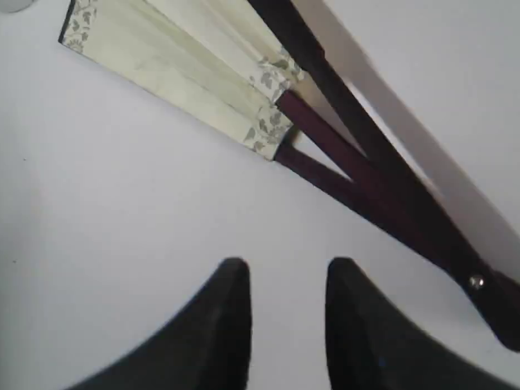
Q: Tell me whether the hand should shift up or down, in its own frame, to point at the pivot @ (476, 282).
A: The gripper should go down.
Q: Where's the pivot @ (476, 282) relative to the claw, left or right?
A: Easy: right.
